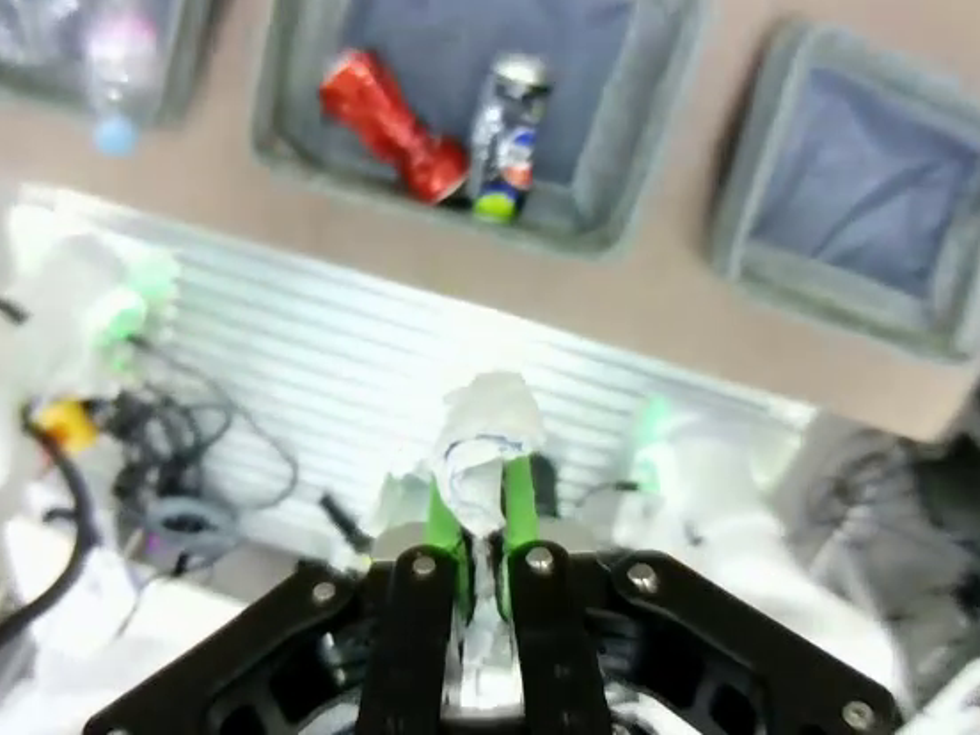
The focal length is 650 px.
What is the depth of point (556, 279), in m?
0.56
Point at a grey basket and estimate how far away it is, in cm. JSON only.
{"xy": [877, 206], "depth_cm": 49.7}
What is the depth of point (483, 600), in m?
0.12
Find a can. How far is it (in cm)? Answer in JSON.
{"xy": [517, 87], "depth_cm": 43.7}
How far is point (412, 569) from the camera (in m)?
0.11
